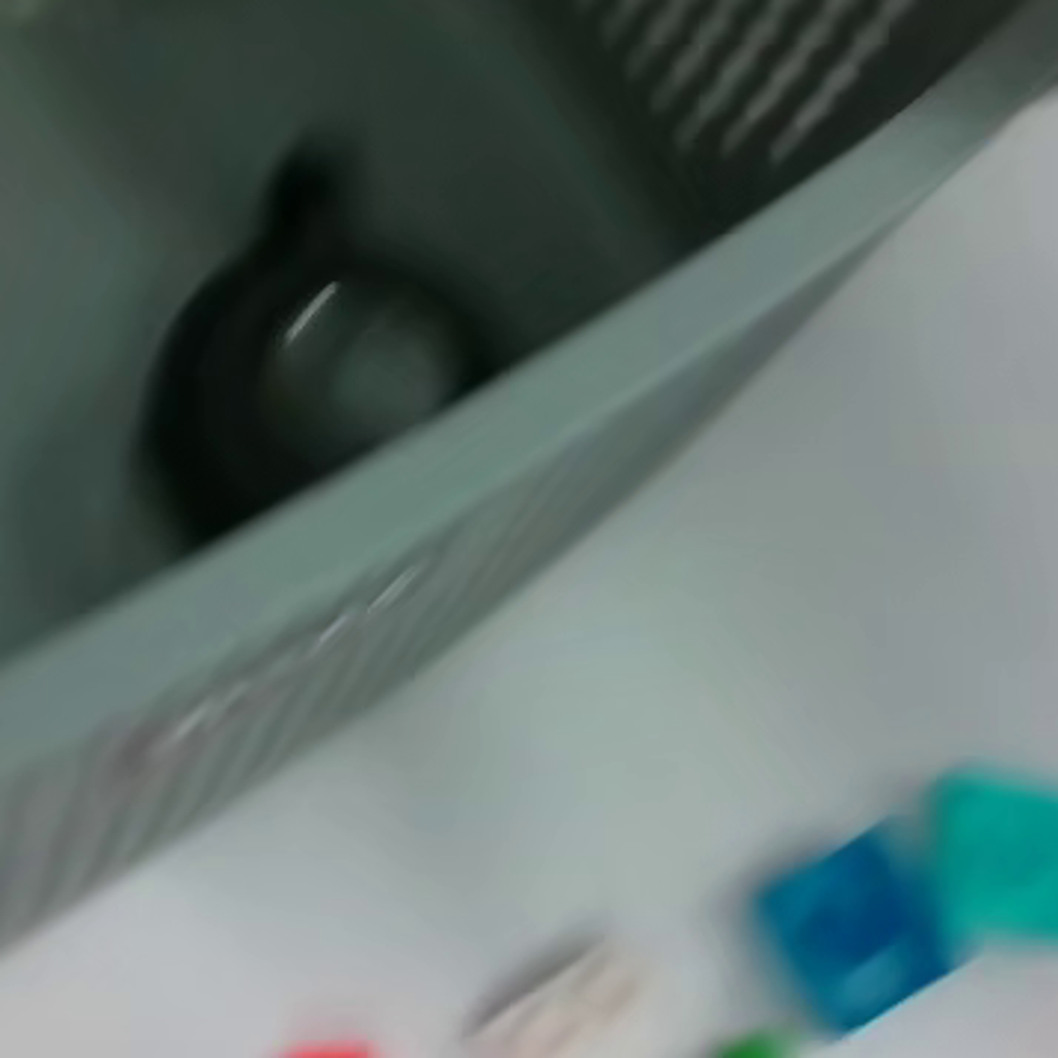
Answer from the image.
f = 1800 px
would the blue block near 849,923 be more than 0.54 inches across
Yes or no? Yes
